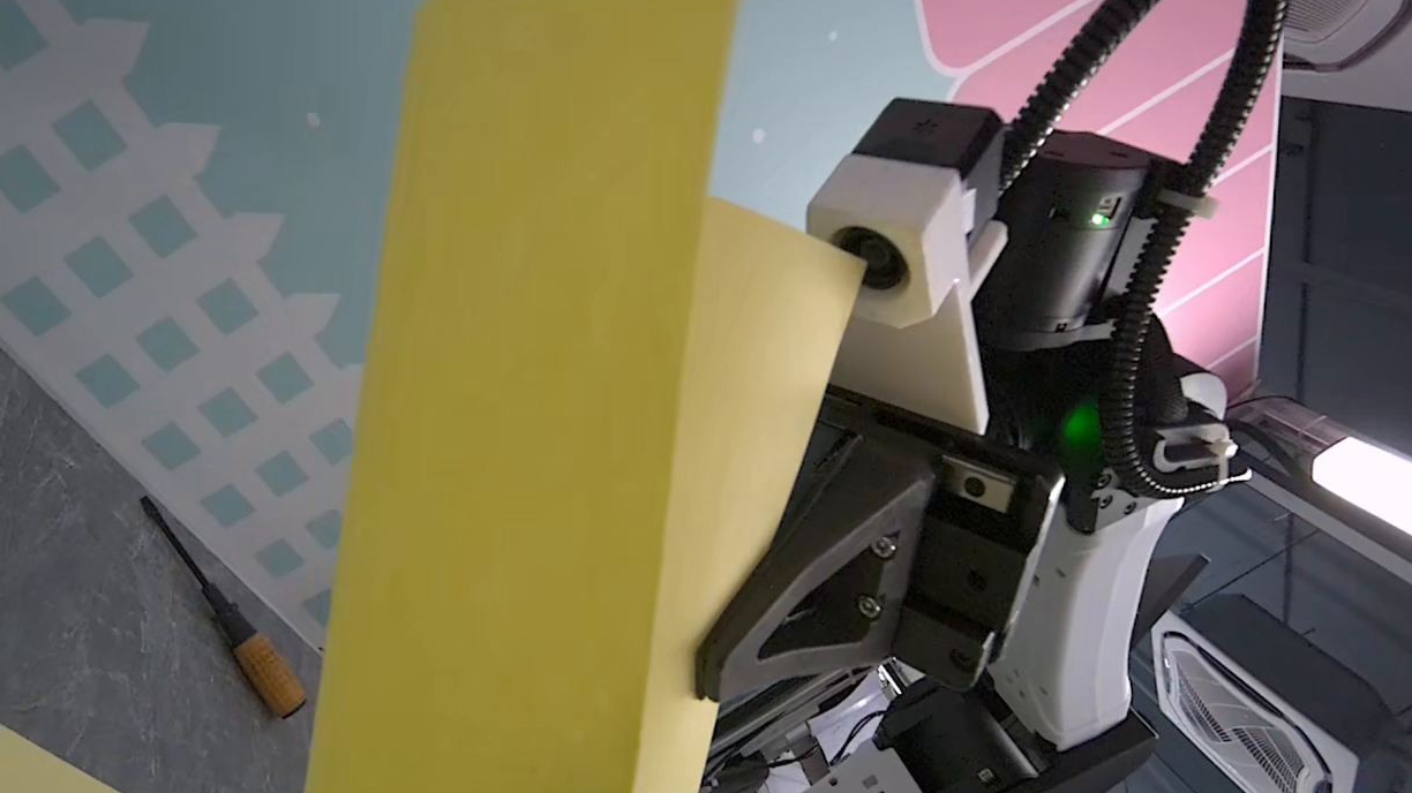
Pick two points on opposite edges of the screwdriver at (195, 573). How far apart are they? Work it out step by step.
Actual span ≈ 16.2 cm
Edges: (141, 497), (294, 711)
Span in pixels = √((294 - 141)² + (711 - 497)²) = 263 px
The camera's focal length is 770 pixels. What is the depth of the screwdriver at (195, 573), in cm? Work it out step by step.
Distance = focal length × actual span / span in pixels = 770 × 16.2 / 263 = 47.4 cm
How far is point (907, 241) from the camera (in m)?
0.184
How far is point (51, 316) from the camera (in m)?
0.518
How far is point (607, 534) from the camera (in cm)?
9.6
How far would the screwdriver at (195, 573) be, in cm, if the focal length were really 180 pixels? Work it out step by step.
Distance = focal length × actual span / span in pixels = 180 × 16.2 / 263 = 11.1 cm
